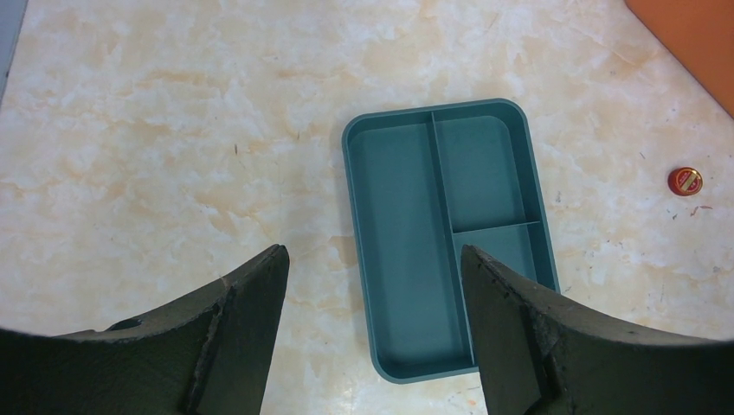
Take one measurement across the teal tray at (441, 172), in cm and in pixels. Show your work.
Actual size ≈ 22.0 cm
Edges: (435, 107), (471, 371)
Size in the image = sqrt((471 - 435)^2 + (371 - 107)^2) = 266 px
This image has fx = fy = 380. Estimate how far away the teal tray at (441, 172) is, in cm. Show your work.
Depth = focal length * actual size / size in the image = 380 * 22.0 / 266 = 31.4 cm
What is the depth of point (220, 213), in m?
0.321
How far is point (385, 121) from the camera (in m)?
0.325
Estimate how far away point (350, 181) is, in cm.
31.0
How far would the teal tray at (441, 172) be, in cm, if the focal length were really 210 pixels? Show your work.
Depth = focal length * actual size / size in the image = 210 * 22.0 / 266 = 17.4 cm
